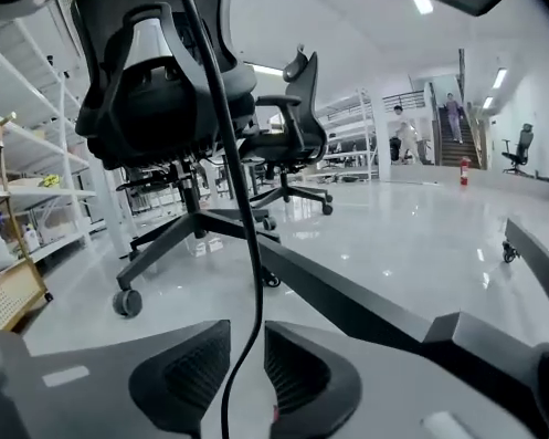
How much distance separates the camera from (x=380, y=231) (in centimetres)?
58.8

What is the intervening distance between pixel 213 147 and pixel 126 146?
18.6cm

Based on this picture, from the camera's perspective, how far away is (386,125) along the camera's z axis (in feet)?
10.051

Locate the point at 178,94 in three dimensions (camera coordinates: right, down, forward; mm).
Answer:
(-171, -243, 248)

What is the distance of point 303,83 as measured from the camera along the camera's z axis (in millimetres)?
949

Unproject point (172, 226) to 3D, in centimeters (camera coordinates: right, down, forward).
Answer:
(-29.9, 1.6, 43.7)

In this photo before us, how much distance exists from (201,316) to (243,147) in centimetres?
80.0

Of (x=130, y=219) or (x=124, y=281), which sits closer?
(x=124, y=281)

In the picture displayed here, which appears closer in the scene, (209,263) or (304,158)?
(209,263)

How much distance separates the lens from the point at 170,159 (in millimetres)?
313

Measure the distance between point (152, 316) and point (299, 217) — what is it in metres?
0.783

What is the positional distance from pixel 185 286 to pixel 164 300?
65 mm

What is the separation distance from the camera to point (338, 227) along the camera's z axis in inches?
26.96

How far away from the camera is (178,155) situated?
1.025ft

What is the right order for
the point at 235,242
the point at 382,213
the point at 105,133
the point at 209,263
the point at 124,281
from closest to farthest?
1. the point at 105,133
2. the point at 124,281
3. the point at 209,263
4. the point at 235,242
5. the point at 382,213

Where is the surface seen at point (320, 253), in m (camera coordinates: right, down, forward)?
(0.136, 0.097, 0.476)

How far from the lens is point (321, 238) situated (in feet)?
1.927

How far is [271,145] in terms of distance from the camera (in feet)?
2.683

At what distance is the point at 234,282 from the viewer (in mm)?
377

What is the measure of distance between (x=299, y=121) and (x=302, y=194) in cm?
44.0

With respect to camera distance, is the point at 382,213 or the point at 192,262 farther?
the point at 382,213

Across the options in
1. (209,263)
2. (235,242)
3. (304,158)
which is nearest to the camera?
(209,263)

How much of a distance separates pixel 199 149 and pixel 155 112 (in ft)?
0.389
